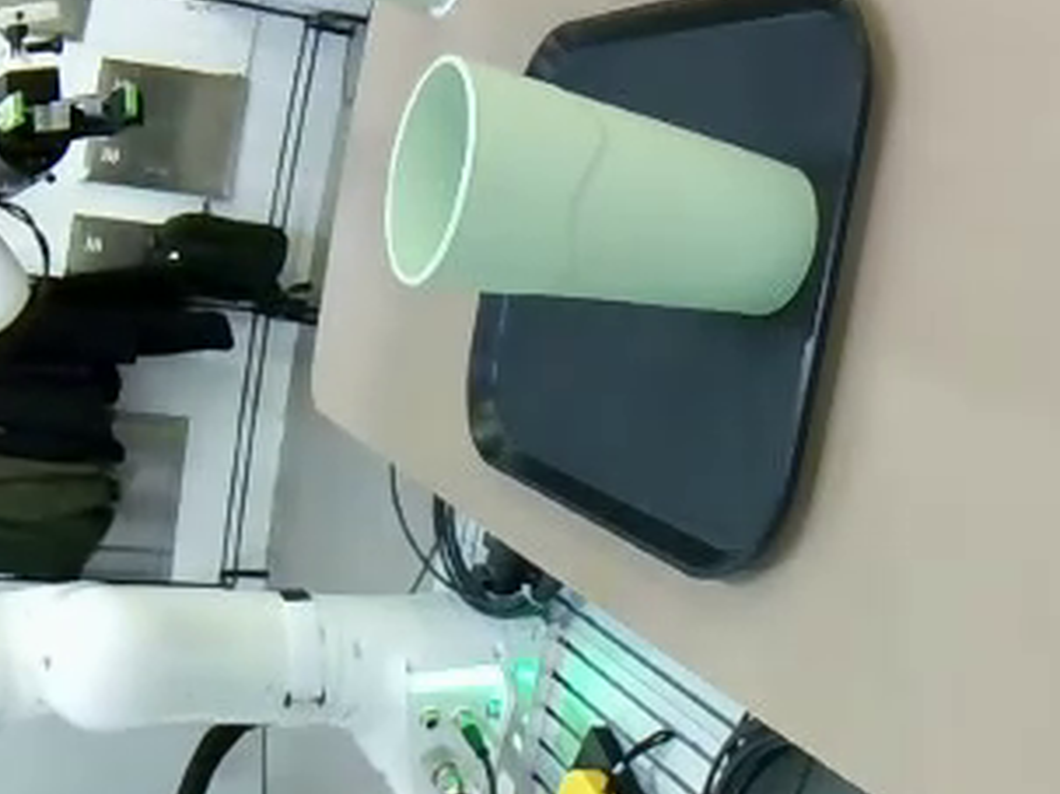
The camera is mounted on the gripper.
From where the picture was taken, the cup at pixel 533,187 is about 0.43 metres away.
From where the picture was taken, the black tray at pixel 655,417 is about 0.61 metres away.
The actual length of the cup at pixel 533,187 is close to 0.17 metres.
The real width of the cup at pixel 533,187 is roughly 0.07 metres.
The 3D distance between the cup at pixel 533,187 and the black tray at pixel 655,417 comes to 0.20 metres.
